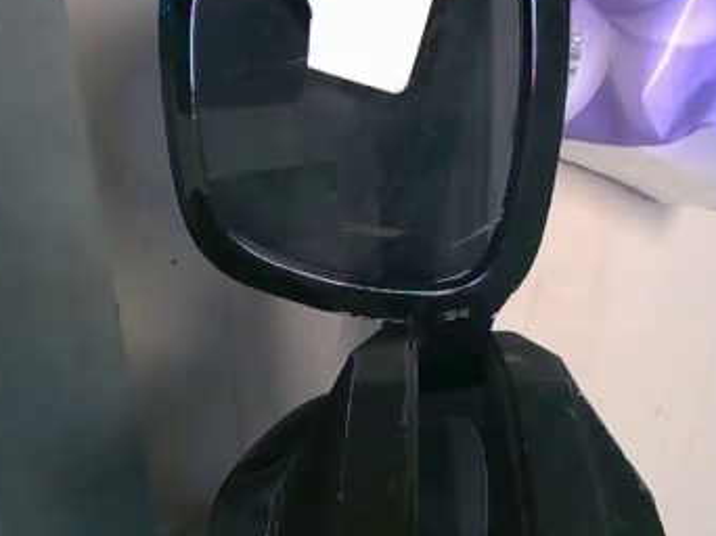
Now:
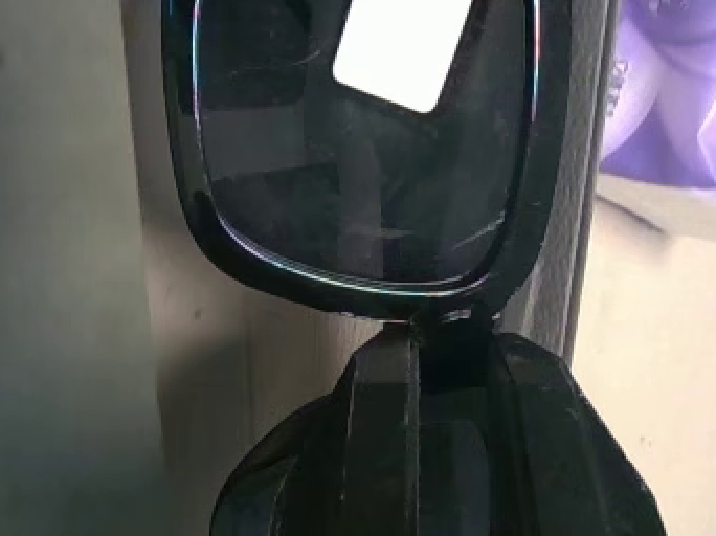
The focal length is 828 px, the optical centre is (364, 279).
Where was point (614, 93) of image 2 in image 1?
[574, 64]
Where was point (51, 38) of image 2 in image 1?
[7, 14]
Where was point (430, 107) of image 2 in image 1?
moved
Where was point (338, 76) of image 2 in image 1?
moved
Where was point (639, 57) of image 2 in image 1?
[593, 29]
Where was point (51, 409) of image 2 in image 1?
[28, 314]
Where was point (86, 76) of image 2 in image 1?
[38, 43]
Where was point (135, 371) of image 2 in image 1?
[96, 285]
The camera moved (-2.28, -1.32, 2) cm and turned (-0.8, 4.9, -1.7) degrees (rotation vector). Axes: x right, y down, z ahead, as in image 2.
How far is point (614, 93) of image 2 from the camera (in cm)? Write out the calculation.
Same point in image 1: (574, 64)
Lens distortion: small
Without the rotation = (574, 64) rotated by (0.8, -4.9, 1.7) degrees = (507, 61)
Disparity in x = 507 - 614 = -107 px
Pixels from centre = 507 - 364 = 143 px
Depth = (focal length · move right - pixels from centre · move ahead) / disparity = (828 · (-2.28) - 143 · 2) / (-107) = (-1887.84 - 286) / (-107) = -2173.84 / (-107) = 20.3 cm
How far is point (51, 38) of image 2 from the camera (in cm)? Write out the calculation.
Same point in image 1: (7, 14)
Lens distortion: small
Without the rotation = (7, 14) rotated by (0.8, -4.9, 1.7) degrees = (-74, -22)
Disparity in x = -74 - 51 = -125 px
Pixels from centre = -74 - 364 = -438 px
Depth = (focal length · move right - pixels from centre · move ahead) / disparity = (828 · (-2.28) - (-438) · 2) / (-125) = (-1887.84 - (-876)) / (-125) = -1011.84 / (-125) = 8.1 cm
